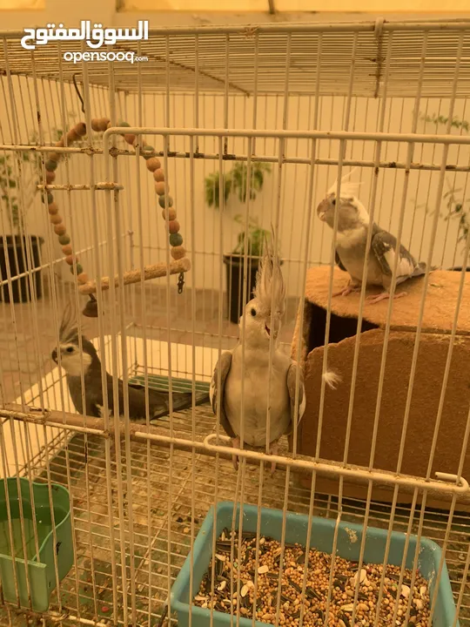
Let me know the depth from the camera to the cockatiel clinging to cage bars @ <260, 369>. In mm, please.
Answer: 713
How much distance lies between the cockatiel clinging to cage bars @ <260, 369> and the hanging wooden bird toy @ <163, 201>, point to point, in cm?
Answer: 18.7
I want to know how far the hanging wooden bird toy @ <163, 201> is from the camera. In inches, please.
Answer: 28.0
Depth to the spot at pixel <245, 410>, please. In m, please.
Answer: 0.740
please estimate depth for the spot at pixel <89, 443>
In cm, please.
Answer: 92.3
